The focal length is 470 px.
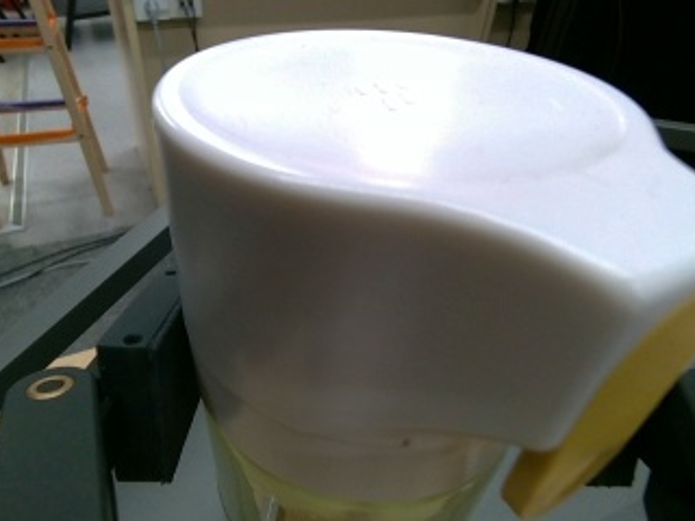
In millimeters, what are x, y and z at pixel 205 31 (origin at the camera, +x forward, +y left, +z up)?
(1492, 465, 748)

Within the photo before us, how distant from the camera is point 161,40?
1.463 meters

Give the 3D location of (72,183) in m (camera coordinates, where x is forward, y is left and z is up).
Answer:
(1.837, 1.129, 0.318)

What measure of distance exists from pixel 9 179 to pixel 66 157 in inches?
10.16

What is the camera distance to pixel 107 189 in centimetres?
168.1

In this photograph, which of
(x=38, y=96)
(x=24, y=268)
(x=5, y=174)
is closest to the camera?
(x=24, y=268)

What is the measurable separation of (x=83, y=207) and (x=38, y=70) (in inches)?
59.55

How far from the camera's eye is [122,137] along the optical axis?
7.173ft

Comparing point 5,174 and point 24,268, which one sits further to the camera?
point 5,174

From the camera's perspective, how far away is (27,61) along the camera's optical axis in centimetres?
269.6

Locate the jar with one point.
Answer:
(394, 270)

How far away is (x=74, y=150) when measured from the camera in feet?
6.732

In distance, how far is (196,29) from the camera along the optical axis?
1481 mm

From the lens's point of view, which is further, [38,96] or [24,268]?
[38,96]

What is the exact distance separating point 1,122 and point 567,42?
90.09 inches

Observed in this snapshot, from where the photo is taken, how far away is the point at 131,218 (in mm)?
1689

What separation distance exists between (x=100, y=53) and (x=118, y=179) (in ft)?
6.190

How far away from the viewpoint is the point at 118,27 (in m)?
1.596
